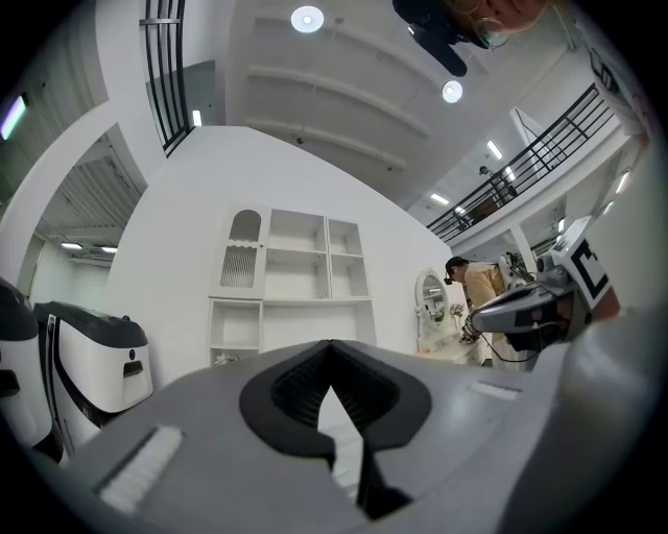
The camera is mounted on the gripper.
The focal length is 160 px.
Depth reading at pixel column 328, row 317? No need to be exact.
1.1 meters

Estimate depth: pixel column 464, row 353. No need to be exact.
0.9 meters

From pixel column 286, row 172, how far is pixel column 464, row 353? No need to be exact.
2.4 meters

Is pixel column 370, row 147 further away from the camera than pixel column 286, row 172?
yep

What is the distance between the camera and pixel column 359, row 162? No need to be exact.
4.6 meters

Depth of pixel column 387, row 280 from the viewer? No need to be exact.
1.5 meters

